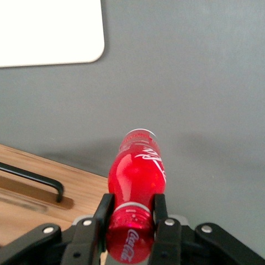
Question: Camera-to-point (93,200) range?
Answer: About 39.1 cm

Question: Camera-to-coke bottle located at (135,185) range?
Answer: About 16.4 cm

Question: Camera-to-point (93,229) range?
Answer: About 10.9 cm

